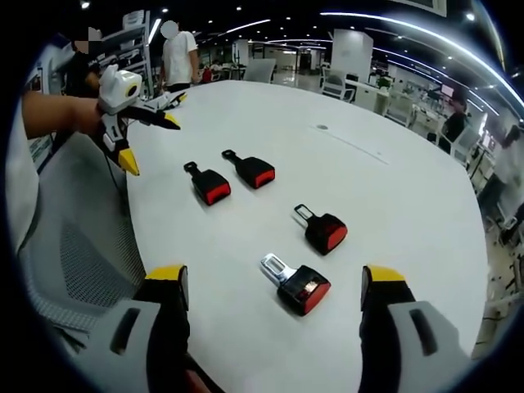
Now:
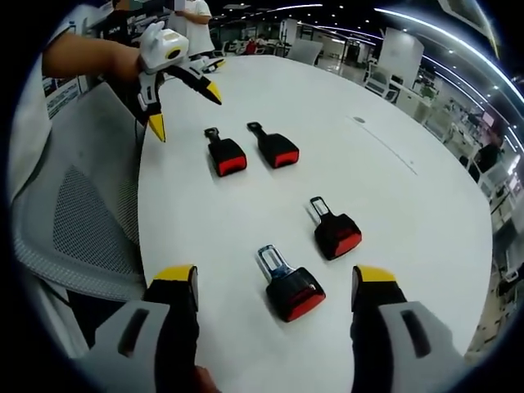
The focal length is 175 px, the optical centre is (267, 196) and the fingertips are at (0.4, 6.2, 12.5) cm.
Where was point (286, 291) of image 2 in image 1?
[295, 289]
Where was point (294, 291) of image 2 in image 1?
[301, 287]
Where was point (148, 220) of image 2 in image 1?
[149, 254]
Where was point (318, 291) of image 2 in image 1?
[324, 282]
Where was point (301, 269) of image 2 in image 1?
[303, 267]
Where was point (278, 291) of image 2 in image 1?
[288, 291]
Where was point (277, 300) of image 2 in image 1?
[289, 299]
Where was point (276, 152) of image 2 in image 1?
[254, 174]
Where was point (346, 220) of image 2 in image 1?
[330, 218]
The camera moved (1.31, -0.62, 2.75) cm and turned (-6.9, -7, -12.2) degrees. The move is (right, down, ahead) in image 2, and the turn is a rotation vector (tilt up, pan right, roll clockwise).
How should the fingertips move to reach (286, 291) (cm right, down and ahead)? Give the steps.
Match in image 1: (295, 289)
Lens distortion: noticeable, but triangulation still works here
Without the rotation = (295, 289) rotated by (6.9, 7, 12.2) degrees = (297, 271)
Disparity in y = 271 − 291 = -20 px
Pixels from centre = 271 − 196 = 75 px
Depth = (focal length × move down − pixels from centre × move ahead) / disparity = (175 × (-0.62) − 75 × 2.75) / (-20) = (-108.5 − 206.25) / (-20) = -314.75 / (-20) = 15.7 cm
Right of the camera ≈ 1.9 cm
Down from the camera ≈ 9.7 cm
Offset = (right, down, depth) − fingertips = (1.9, 9.7, 15.7) − (0.4, 6.2, 12.5) = (1.5, 3.5, 3.2) cm
Between the fingers? no
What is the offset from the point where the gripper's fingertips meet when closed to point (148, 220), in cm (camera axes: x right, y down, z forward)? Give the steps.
Match in image 1: (149, 254)
Lens distortion: too large to triangulate
Depth ≈ 20.8 cm
Right of the camera ≈ -17.2 cm
Down from the camera ≈ 3.6 cm
Offset = (right, down, depth) − fingertips = (-17.2, 3.6, 20.8) − (0.4, 6.2, 12.5) = (-17.6, -2.6, 8.3) cm
Between the fingers? no
